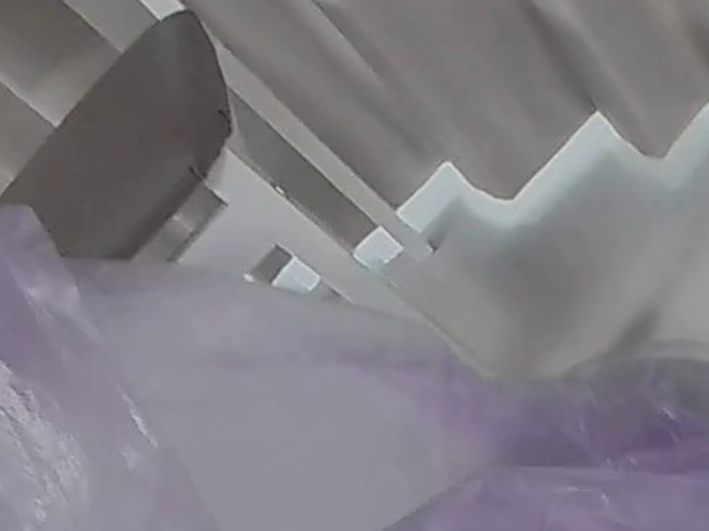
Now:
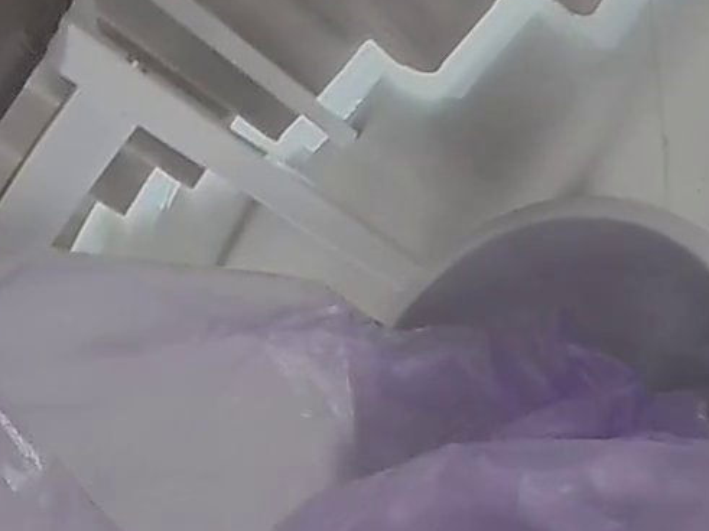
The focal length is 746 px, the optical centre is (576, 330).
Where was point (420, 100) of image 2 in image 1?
[495, 224]
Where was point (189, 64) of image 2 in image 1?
[287, 175]
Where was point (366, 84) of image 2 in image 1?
[441, 202]
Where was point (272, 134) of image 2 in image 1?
[353, 242]
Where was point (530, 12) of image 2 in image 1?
[603, 149]
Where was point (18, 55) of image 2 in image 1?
[184, 175]
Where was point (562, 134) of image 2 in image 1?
[633, 266]
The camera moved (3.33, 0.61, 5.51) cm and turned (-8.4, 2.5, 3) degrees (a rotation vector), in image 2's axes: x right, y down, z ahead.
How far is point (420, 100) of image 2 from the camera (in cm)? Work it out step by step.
In image 1: (495, 224)
Lens distortion: too large to triangulate
Depth: about 84.5 cm
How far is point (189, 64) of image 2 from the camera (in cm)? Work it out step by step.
In image 1: (287, 175)
Lens distortion: too large to triangulate
Depth: about 76.2 cm
